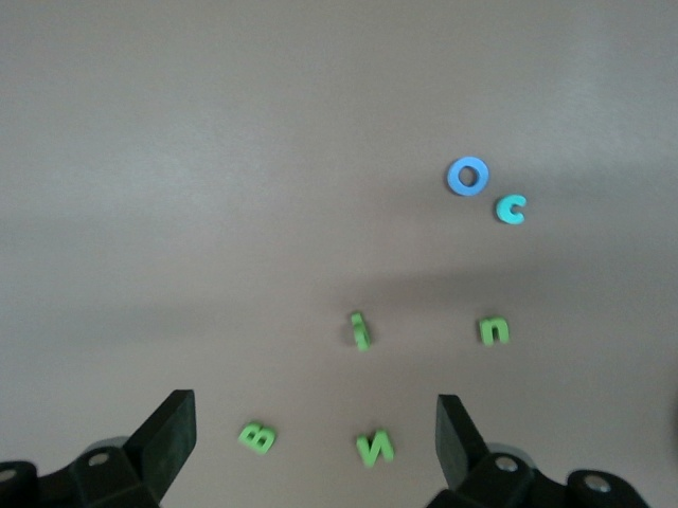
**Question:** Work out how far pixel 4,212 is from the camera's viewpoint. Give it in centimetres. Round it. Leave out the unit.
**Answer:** 37

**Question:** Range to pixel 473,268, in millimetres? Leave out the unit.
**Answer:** 376

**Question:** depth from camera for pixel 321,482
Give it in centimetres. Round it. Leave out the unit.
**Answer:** 42

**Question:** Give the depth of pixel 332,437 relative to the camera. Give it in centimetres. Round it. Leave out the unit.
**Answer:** 41

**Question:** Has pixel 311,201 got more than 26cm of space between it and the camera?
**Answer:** yes

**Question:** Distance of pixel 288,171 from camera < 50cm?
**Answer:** yes

